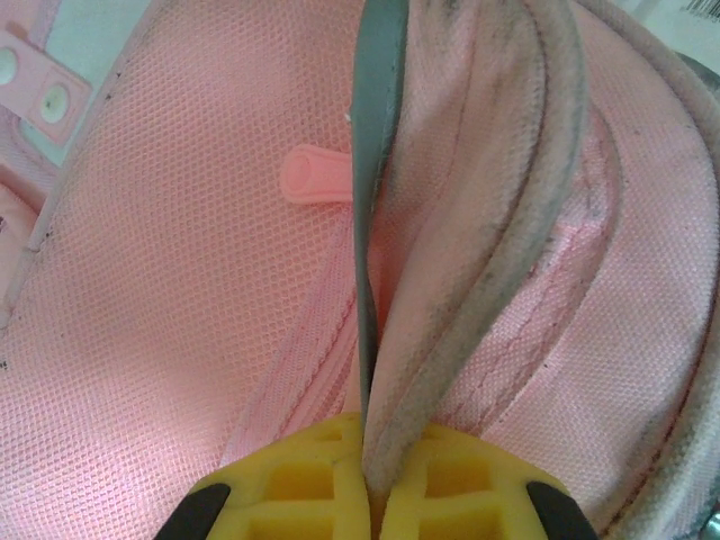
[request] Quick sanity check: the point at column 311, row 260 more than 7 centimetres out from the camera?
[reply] yes
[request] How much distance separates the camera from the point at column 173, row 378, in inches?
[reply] About 4.1 inches.
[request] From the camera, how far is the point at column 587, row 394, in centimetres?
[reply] 8.3 centimetres or so.
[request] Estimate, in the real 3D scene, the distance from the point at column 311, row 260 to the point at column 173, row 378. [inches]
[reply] The distance is about 1.7 inches.
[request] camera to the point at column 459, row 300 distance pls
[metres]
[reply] About 0.068 metres.
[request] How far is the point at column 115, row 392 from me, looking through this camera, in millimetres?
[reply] The point at column 115, row 392 sits about 107 millimetres away.
